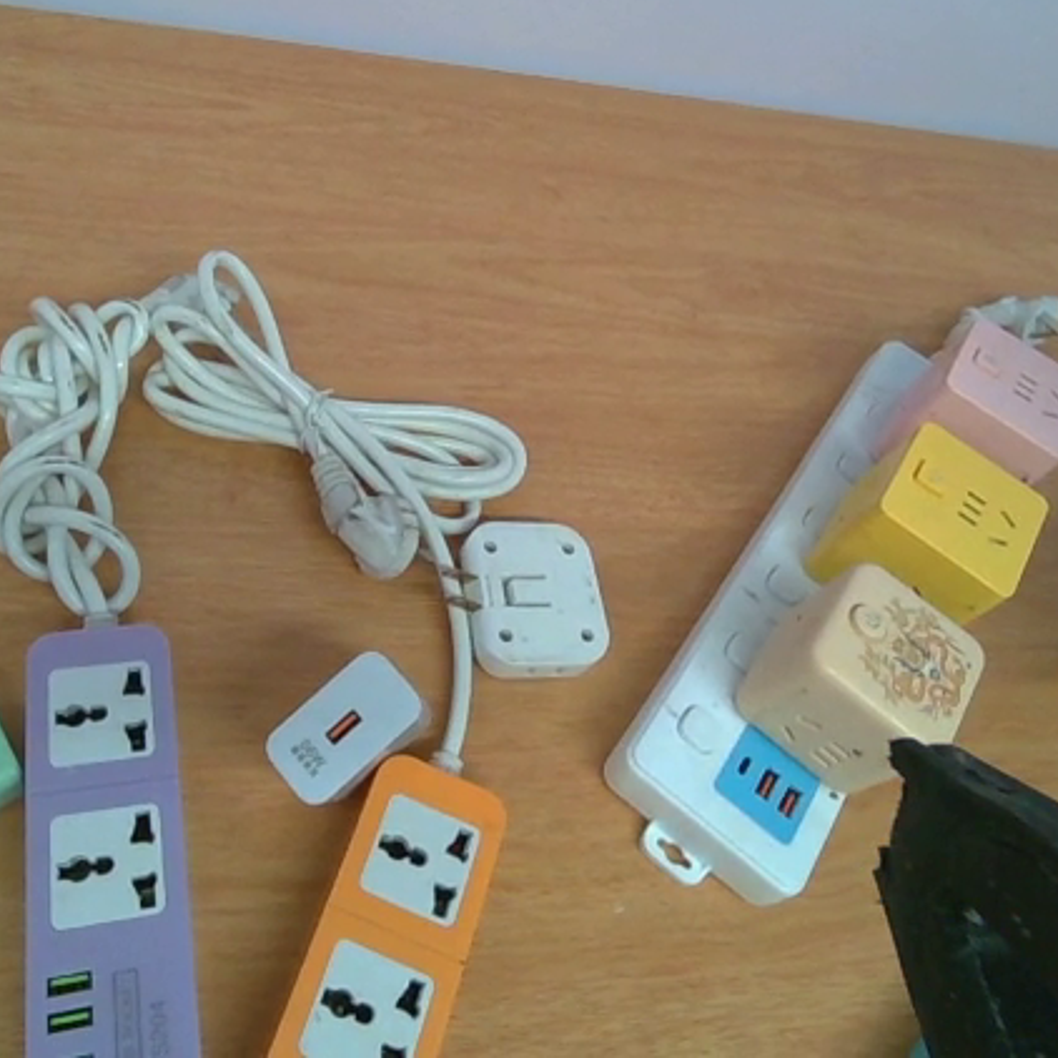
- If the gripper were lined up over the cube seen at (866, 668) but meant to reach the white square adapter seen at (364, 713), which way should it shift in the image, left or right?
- left
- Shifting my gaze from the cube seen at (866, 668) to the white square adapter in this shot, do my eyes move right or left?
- left
